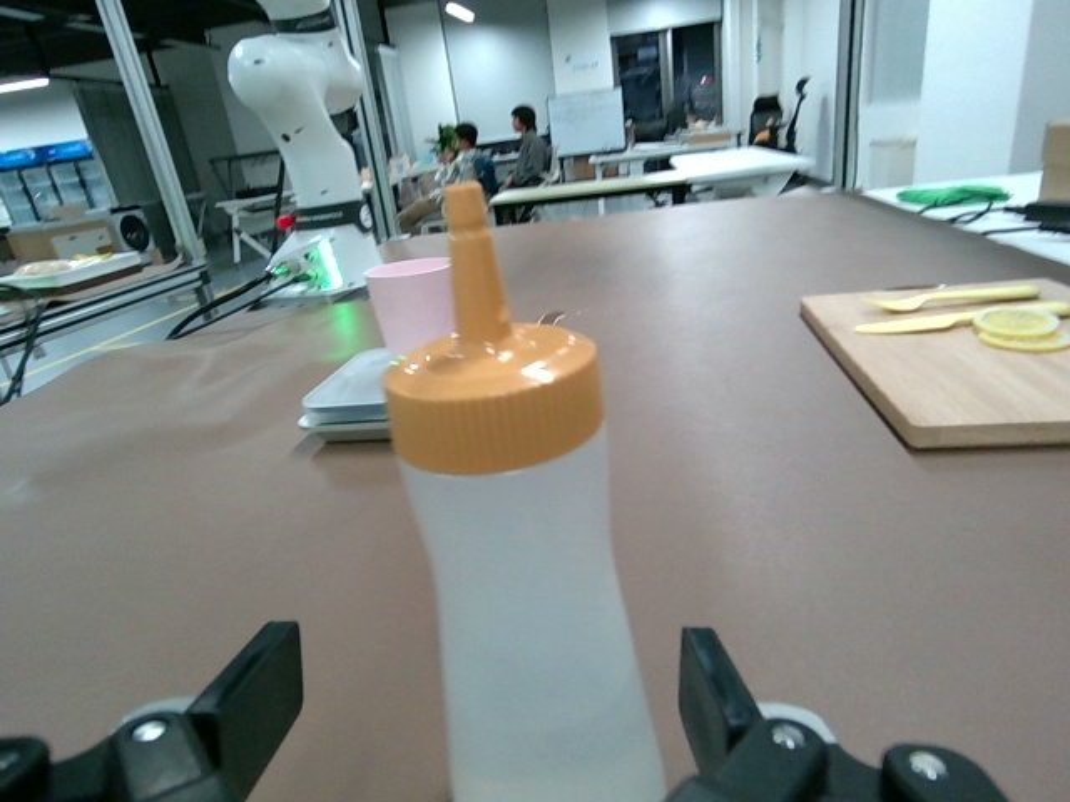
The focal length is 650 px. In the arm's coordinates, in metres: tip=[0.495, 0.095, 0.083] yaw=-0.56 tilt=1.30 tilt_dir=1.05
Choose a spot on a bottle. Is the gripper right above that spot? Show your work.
Bottle: pixel (522, 552)
Going straight down, the gripper lands at: (496, 639)
Error right in the picture ≈ 0.012 m
Error up in the picture ≈ -0.006 m, ignoring height (the point only appears above the landing spot because of the viewpoint)
Picture right, in the arm's axes = (cos(yaw), sin(yaw)) = (cos(-0.56), sin(-0.56)) = (0.847, -0.531)
Picture up, in the arm's axes = (-sin(yaw), cos(yaw)) = (0.531, 0.847)
Move = error right × picture right + error up × picture up = 0.012 × (0.847, -0.531) + (-0.006) × (0.531, 0.847) = (0.007, -0.011) m
Goal = tip + move = (0.495, 0.095) + (0.007, -0.011) = (0.502, 0.084) m
Length of the move = √(0.007² + (-0.011)²) = 0.013 m
Lined up (within 0.02 m)? 0.013 < 0.02, so yes
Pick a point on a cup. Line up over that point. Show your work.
Cup: pixel (410, 301)
Going straight down, the gripper lands at: (496, 639)
Error right in the picture ≈ -0.083 m
Error up in the picture ≈ 0.370 m
Picture right, in the arm's axes = (cos(yaw), sin(yaw)) = (cos(-0.56), sin(-0.56)) = (0.847, -0.531)
Picture up, in the arm's axes = (-sin(yaw), cos(yaw)) = (0.531, 0.847)
Move = error right × picture right + error up × picture up = -0.083 × (0.847, -0.531) + 0.370 × (0.531, 0.847) = (0.126, 0.357) m
Goal = tip + move = (0.495, 0.095) + (0.126, 0.357) = (0.621, 0.452) m
Length of the move = √(0.126² + 0.357²) = 0.379 m
Lined up to begin with (within 0.02 m)? 0.379 ≥ 0.02, so no
